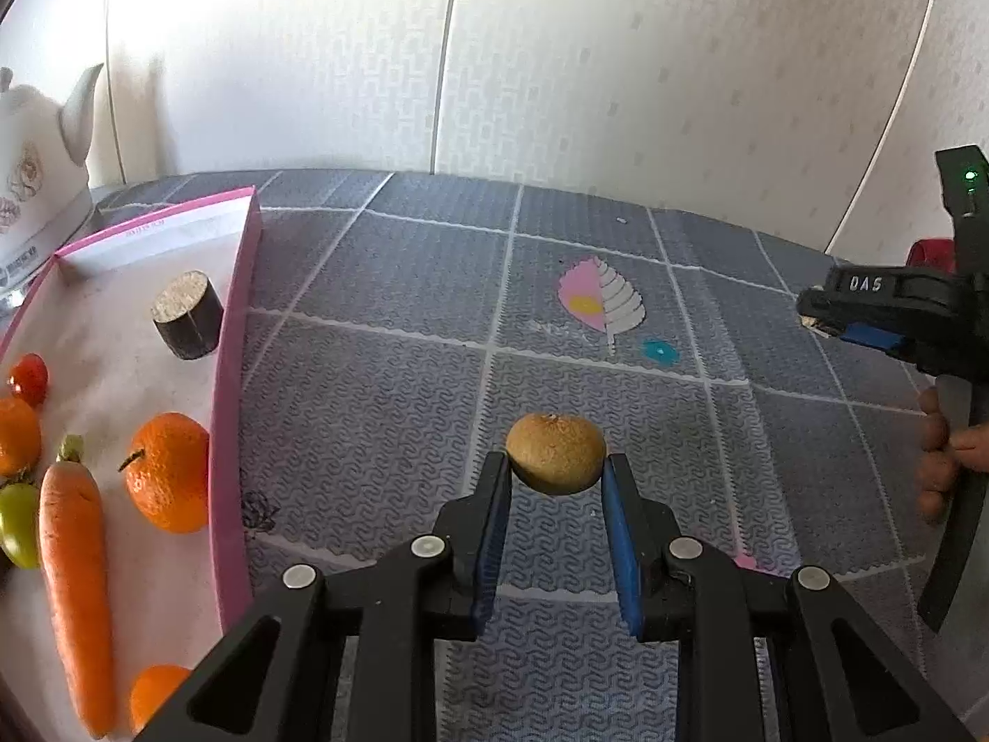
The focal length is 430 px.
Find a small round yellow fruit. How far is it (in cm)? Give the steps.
Position in the image: (555, 452)
Edge pixels: (508, 454), (606, 454)
Size in pixels = 606 - 508 = 98 px
Physical size ≈ 2.8 cm
Distance from the camera = focal length × physical size / size in pixels = 430 × 2.8 / 98 = 12.3 cm
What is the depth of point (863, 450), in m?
0.193
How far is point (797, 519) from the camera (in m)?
0.157
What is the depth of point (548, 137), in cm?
31.0
